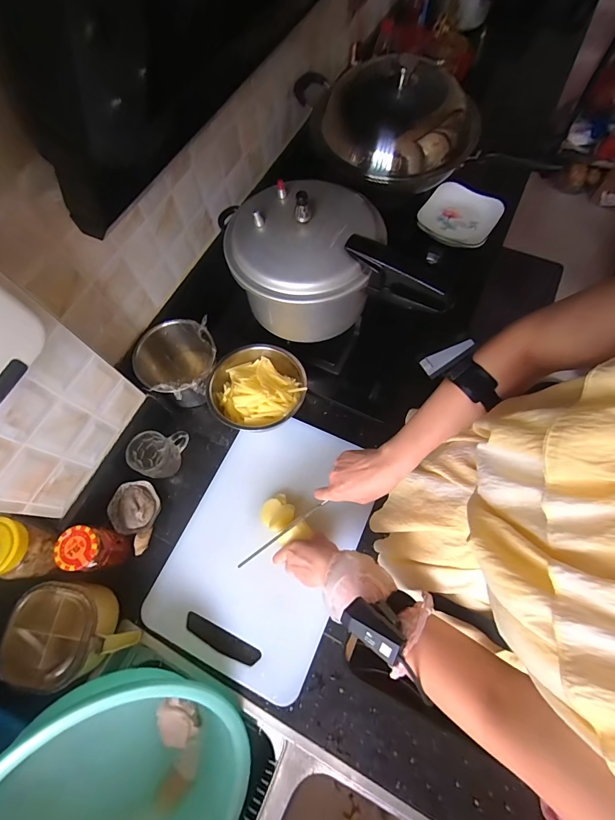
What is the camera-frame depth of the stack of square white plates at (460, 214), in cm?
87.5
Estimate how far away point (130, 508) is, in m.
0.646
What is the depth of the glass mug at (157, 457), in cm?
67.0
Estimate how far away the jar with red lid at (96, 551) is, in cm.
59.6
